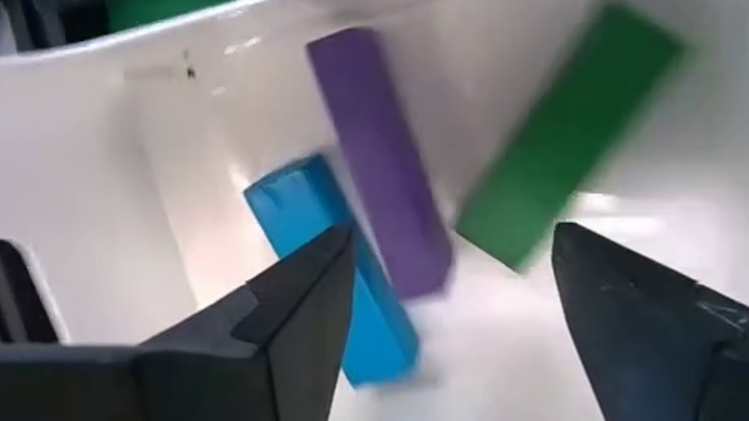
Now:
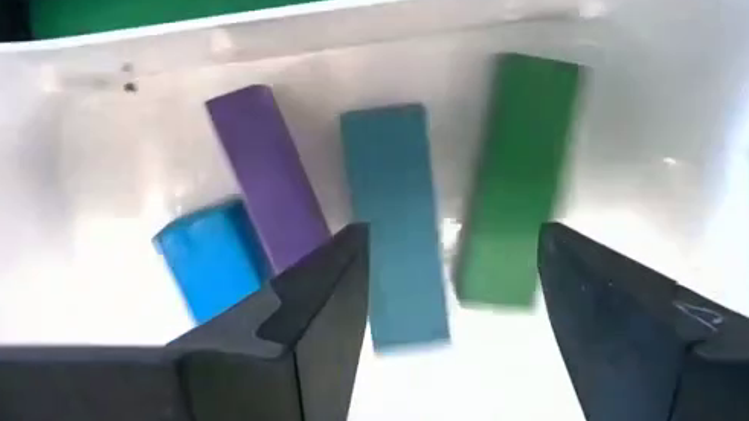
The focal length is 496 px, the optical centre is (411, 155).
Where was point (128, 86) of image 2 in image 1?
[189, 71]
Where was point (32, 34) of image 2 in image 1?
[110, 31]
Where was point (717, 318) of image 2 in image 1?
on the gripper
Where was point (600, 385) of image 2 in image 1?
on the gripper
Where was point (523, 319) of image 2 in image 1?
hidden
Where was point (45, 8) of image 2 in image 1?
[116, 7]
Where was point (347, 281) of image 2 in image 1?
on the gripper
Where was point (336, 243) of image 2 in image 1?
on the gripper
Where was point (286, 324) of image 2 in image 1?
on the gripper
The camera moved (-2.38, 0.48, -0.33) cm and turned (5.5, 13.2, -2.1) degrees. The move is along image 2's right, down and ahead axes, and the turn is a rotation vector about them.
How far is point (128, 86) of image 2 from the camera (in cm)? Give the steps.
Same point in image 1: (189, 71)
Lens distortion: small
Corrected for the turn = (189, 71) rotated by (-5.5, -13.2, 2.1) degrees = (40, 100)
Disparity in x = 40 - 128 = -88 px
Pixels from centre = 40 - 411 = -371 px
Depth = (focal length · move right - pixels from centre · move ahead) / disparity = (496 · (-2.38) - (-371) · (-0.33)) / (-88) = (-1180.48 - 122.43) / (-88) = -1302.91 / (-88) = 14.8 cm
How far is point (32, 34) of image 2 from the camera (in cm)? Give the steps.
Same point in image 1: (110, 31)
Lens distortion: small
Corrected for the turn = (110, 31) rotated by (-5.5, -13.2, 2.1) degrees = (-60, 47)
Disparity in x = -60 - 32 = -92 px
Pixels from centre = -60 - 411 = -471 px
Depth = (focal length · move right - pixels from centre · move ahead) / disparity = (496 · (-2.38) - (-471) · (-0.33)) / (-92) = (-1180.48 - 155.43) / (-92) = -1335.91 / (-92) = 14.5 cm
